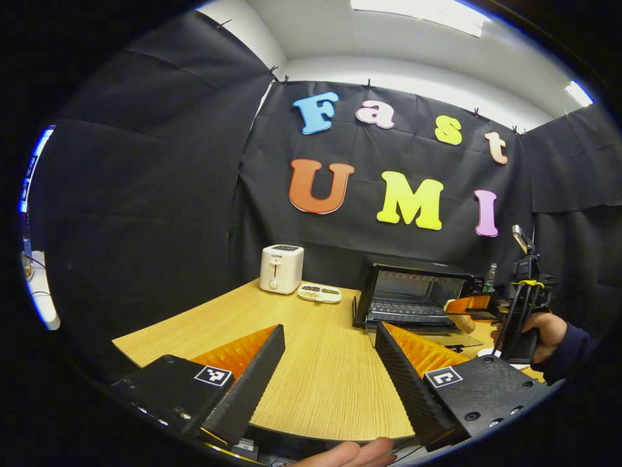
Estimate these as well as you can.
1. How much distance separates the camera from the white toaster near <280, 268>? Measure in cm. Leave out the unit.
62.4
2. How much distance separates the camera from point <220, 216>? Measure in cm. Leave out the unit.
86.1
3. How much distance separates the camera from point <385, 109>? Measure in cm. Leave out the unit.
94.9
